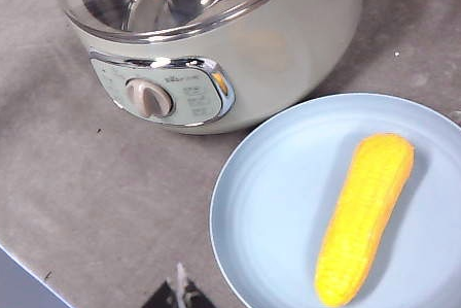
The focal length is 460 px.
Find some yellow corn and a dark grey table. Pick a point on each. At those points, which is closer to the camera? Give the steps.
Yellow corn: at (364, 216), depth ≈ 31.3 cm
Dark grey table: at (27, 141), depth ≈ 50.7 cm
Comparison: 31.3 < 50.7
Closer to the camera: yellow corn
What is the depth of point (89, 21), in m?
0.355
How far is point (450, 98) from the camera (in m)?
0.372
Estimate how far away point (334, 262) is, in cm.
31.1
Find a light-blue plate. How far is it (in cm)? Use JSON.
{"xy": [274, 193], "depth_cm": 38.1}
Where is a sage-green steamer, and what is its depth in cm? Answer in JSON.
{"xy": [274, 47], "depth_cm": 33.0}
